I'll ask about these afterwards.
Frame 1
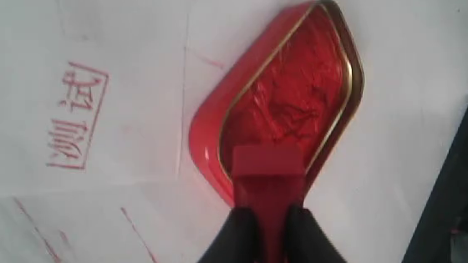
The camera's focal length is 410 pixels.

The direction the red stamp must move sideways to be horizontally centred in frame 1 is right.
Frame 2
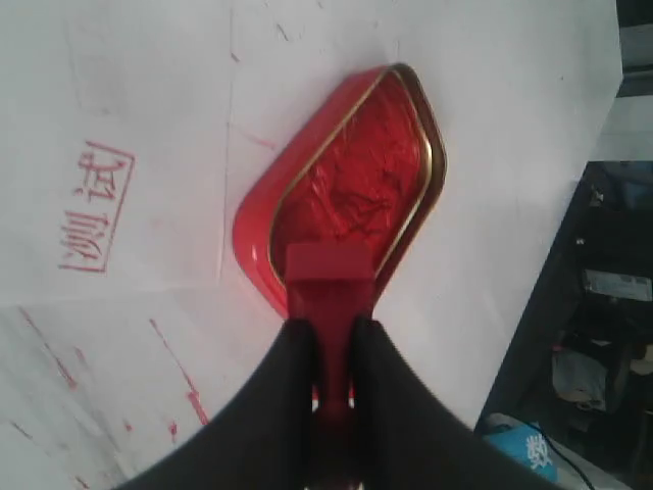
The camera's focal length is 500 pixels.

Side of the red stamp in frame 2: left.
